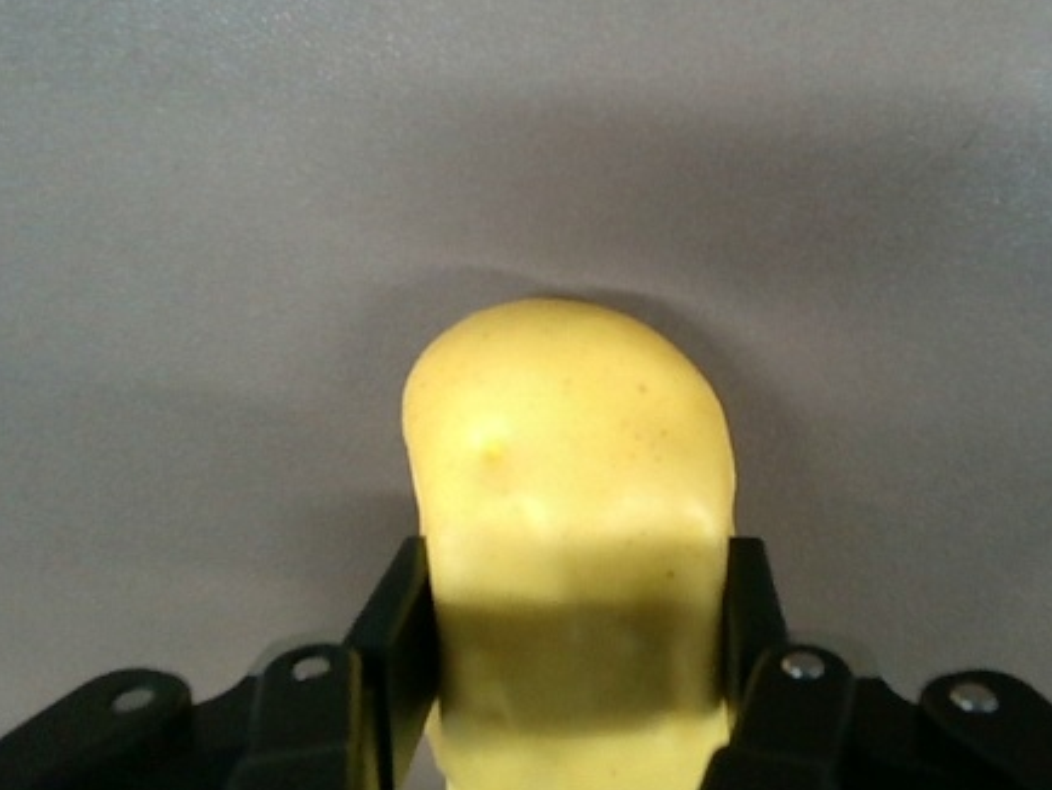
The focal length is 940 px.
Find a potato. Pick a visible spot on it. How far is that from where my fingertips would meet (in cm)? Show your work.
Where the fingertips would meet: at (583, 629), depth ≈ 16.4 cm
Potato: at (568, 439), depth ≈ 13.7 cm
Ahead = object depth - fingertip depth = 13.7 - 16.4 = -2.7 cm
Right of the fingertips ≈ 0.0 cm
Down from the fingertips ≈ -3.8 cm
Total distance = √(ahead² + right² + down²) = √((-2.7)² + 0.0² + (-3.8)²) = 4.7 cm
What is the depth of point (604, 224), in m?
0.16
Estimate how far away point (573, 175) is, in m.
0.16
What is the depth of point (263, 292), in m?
0.17
